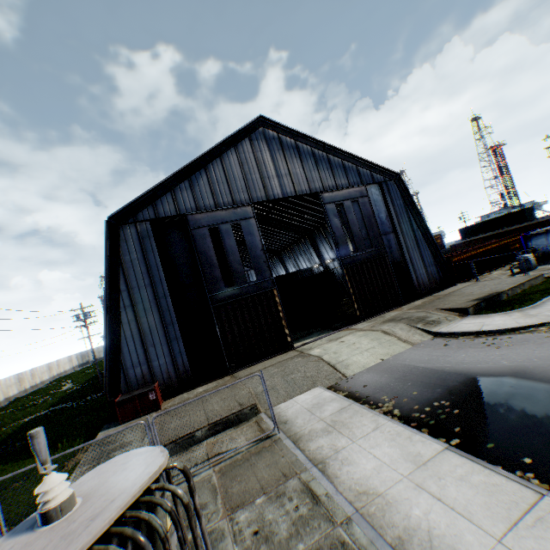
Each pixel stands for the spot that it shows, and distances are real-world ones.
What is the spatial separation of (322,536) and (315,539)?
0.14 metres

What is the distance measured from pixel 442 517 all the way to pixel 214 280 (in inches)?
591

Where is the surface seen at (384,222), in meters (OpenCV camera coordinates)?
(9.31, -4.49, 23.36)

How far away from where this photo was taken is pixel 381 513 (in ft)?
17.6

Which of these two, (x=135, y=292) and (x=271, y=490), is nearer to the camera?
(x=271, y=490)

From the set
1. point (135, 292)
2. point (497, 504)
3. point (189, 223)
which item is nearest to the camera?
point (497, 504)

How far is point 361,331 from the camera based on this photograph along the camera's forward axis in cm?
1814

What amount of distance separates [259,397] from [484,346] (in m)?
10.1

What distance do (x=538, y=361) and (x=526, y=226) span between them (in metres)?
35.7

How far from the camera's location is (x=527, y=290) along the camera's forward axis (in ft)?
58.3

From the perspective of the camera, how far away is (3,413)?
31.0 m

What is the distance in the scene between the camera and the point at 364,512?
216 inches

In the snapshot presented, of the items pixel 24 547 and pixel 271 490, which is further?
pixel 271 490

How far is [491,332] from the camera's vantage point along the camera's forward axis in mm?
13062

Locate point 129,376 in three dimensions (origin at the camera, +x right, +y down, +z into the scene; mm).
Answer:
(-8169, 5711, 15422)

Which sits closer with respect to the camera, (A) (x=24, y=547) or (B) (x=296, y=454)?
(A) (x=24, y=547)

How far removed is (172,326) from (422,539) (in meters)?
14.8

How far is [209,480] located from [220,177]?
16927 mm

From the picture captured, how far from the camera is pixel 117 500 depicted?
10.4 feet

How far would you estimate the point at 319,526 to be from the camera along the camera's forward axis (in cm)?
548

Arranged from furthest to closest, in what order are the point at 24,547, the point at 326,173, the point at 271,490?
the point at 326,173, the point at 271,490, the point at 24,547

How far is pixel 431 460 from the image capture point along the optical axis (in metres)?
6.30

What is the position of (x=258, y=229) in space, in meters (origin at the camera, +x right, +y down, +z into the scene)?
(-1.17, -3.21, 19.20)
